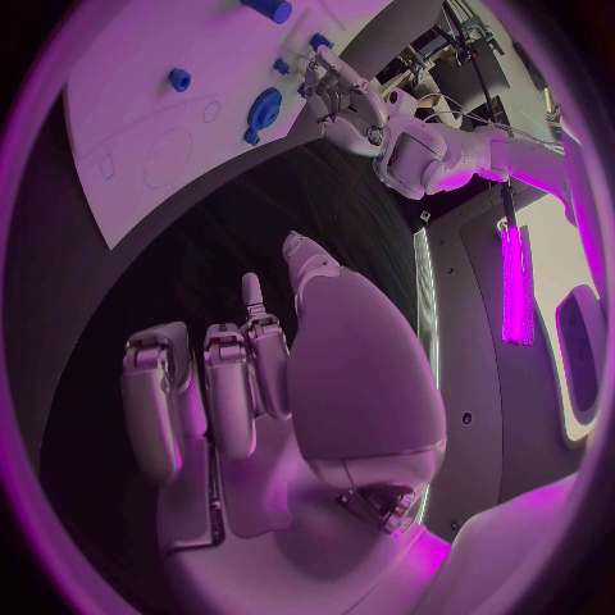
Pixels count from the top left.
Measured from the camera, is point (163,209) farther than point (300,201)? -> no
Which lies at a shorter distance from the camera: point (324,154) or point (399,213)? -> Point (324,154), by the look of it.
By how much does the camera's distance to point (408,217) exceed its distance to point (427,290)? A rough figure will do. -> Around 0.7 meters deeper.
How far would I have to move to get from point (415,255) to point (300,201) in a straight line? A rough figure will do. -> Around 2.3 meters.
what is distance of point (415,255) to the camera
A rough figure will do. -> It's roughly 2.3 meters from the lens.
